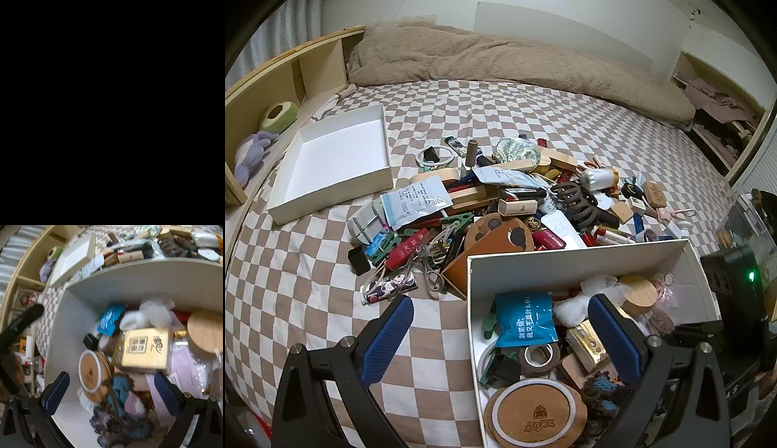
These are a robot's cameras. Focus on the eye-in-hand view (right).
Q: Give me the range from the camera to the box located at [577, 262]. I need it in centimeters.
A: Approximately 19.9 cm.
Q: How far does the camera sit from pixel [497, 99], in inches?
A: Approximately 24.0 in.
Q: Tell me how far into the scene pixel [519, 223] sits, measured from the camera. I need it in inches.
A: Approximately 11.8 in.
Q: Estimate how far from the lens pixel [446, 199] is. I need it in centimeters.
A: Approximately 30.1 cm.
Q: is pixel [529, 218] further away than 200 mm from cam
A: Yes.
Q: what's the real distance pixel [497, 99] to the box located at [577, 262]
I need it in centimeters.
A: Approximately 64.5 cm.
